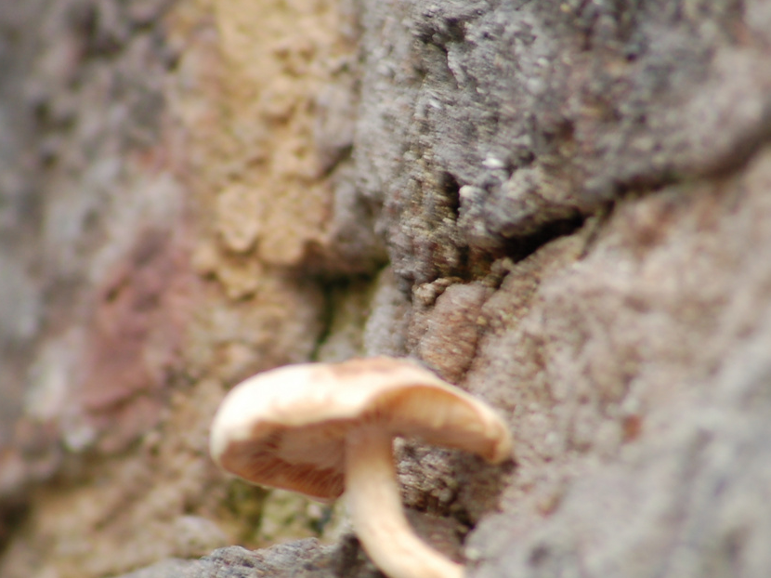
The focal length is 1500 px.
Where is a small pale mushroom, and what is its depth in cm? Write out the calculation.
Pixel: (357, 450)
Edge pixels: (233, 389), (463, 571)
Apparent size = √((463 - 233)² + (571 - 389)²) = 293 px
True size ≈ 2.3 cm
Distance = focal length · true size / apparent size = 1500 · 2.3 / 293 = 11.8 cm
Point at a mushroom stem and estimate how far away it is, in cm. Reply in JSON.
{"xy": [393, 524], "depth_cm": 12.1}
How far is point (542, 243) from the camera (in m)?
0.130
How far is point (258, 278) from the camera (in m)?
0.163
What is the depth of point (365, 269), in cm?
15.8
